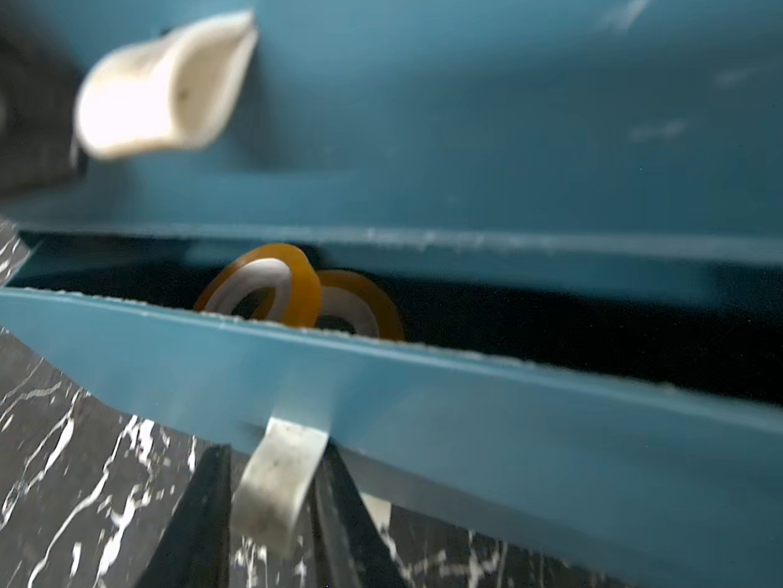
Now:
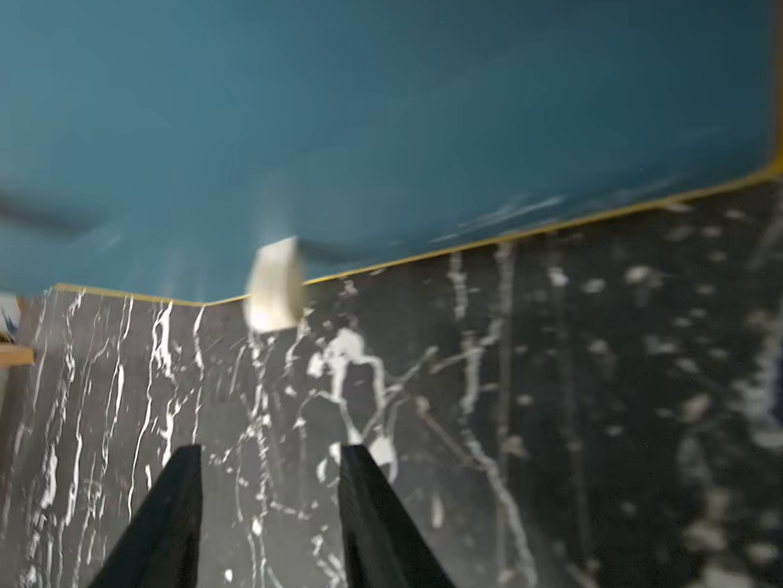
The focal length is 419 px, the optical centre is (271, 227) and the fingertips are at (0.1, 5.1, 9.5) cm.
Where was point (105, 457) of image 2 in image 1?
[6, 512]
